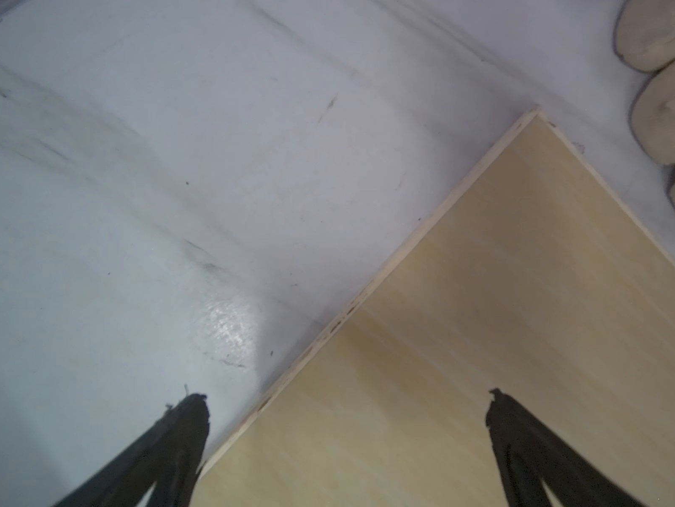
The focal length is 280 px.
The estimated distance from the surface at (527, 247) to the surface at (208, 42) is 16.7 cm.
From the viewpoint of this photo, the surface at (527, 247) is 12.6 cm away.
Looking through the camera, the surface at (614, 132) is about 12.3 cm away.
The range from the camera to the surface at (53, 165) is 13.0 cm.
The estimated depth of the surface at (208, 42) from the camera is 12.8 cm.
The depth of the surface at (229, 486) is 13.1 cm.
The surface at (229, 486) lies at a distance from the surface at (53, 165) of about 15.2 cm.
